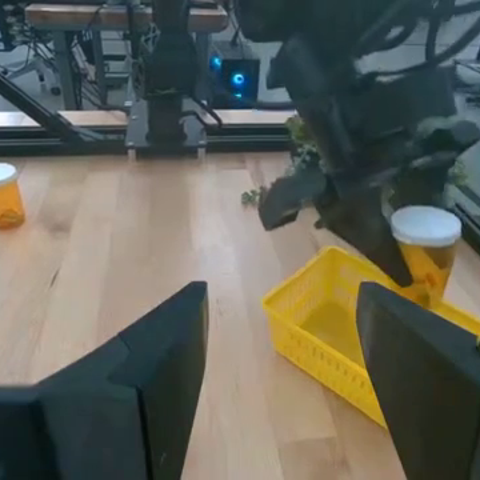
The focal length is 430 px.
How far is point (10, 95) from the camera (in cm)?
60.0
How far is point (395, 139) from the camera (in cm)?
29.8
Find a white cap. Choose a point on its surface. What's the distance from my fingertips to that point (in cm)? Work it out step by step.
Where the fingertips would meet: pixel (282, 313), depth ~ 10.9 cm
White cap: pixel (426, 226), depth ~ 29.3 cm
Forward = object depth - fingertip depth = 29.3 - 10.9 = 18.4 cm
Right of the fingertips ~ 11.6 cm
Down from the fingertips ~ -2.8 cm
Straight-line distance = sqrt(forward**2 + right**2 + down**2) = sqrt(18.4**2 + 11.6**2 + (-2.8)**2) = 21.9 cm
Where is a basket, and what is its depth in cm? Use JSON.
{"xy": [311, 306], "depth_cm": 40.4}
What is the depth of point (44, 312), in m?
0.400
